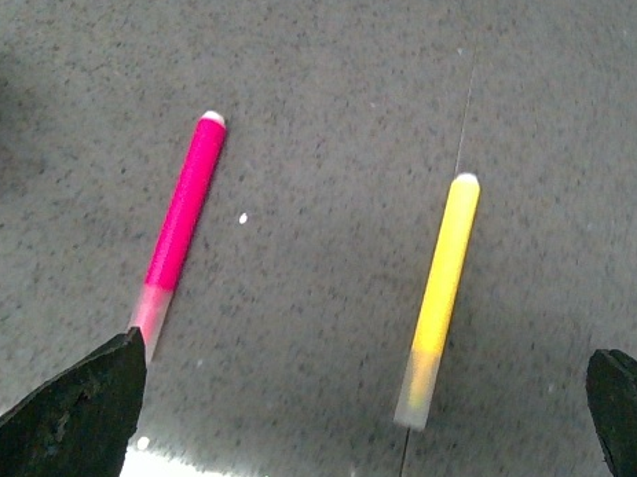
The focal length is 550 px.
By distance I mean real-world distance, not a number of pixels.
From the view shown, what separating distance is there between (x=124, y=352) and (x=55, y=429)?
19 millimetres

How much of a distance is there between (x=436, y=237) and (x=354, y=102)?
89 mm

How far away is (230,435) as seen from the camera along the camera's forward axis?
0.26m

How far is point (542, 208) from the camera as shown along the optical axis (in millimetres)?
298

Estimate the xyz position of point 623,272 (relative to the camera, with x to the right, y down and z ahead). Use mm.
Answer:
(164, 19, 292)

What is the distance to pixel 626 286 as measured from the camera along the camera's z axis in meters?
0.29

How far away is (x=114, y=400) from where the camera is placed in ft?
0.29

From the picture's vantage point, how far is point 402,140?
0.30 m

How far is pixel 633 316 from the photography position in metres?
0.29

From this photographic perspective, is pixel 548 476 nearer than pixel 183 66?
Yes

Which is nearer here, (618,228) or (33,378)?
(33,378)

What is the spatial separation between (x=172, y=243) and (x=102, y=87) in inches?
4.04

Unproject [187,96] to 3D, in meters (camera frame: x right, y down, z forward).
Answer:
(-0.072, -0.078, 0.300)

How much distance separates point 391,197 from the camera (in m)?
0.29

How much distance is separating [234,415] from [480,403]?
0.12 metres

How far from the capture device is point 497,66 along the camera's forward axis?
1.056 ft

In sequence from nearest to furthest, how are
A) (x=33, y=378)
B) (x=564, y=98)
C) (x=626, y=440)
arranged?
1. (x=626, y=440)
2. (x=33, y=378)
3. (x=564, y=98)

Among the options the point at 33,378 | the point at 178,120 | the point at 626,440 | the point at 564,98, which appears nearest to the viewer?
the point at 626,440

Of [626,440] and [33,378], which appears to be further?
[33,378]

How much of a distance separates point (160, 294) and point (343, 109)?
14.0 cm

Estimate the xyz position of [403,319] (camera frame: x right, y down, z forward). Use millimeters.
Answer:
(43, 41, 276)

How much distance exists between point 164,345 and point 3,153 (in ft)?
0.43

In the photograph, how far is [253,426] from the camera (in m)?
0.26
